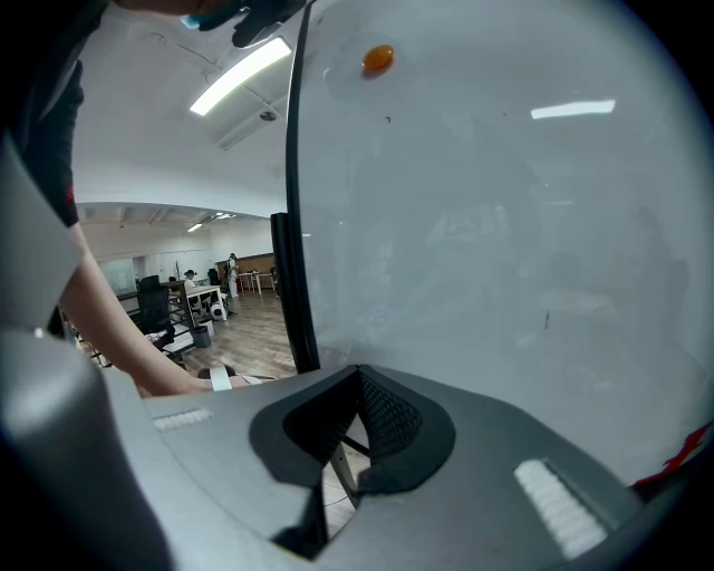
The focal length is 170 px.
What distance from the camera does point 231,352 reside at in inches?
77.93

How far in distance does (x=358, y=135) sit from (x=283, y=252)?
132 mm

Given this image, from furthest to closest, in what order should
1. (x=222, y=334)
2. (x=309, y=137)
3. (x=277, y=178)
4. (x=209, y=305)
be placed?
1. (x=277, y=178)
2. (x=209, y=305)
3. (x=222, y=334)
4. (x=309, y=137)

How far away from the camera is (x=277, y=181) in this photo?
3.697m

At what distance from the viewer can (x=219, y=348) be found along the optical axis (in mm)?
2053

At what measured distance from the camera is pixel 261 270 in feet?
17.501

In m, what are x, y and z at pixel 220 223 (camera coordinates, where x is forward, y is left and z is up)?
(4.677, 4.730, 2.067)

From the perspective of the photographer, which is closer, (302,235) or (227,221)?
(302,235)

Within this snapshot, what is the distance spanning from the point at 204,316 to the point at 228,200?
2691 millimetres

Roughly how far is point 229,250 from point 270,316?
3.689m

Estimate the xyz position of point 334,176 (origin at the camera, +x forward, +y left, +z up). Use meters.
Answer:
(0.124, 0.019, 0.088)

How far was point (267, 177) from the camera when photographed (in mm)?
3390

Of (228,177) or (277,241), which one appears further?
(228,177)

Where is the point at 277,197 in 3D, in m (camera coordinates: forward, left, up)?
(3.836, 2.073, 2.212)

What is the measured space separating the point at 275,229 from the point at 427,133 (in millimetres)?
164

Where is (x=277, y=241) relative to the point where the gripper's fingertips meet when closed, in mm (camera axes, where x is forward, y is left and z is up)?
(64, 80, 99)

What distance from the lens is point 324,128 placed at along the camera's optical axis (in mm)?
117

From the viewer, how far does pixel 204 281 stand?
4566 millimetres

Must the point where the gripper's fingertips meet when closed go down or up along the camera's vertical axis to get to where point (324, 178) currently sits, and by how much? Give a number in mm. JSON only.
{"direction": "up", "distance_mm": 143}

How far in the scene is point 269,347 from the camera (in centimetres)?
214.9

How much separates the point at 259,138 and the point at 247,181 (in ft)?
3.152

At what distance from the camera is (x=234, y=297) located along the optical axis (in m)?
4.674

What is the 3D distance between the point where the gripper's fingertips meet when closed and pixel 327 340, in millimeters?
81

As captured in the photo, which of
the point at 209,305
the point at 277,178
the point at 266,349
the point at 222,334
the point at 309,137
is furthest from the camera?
the point at 277,178

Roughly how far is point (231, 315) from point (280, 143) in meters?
3.857

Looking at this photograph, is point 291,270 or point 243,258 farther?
point 243,258
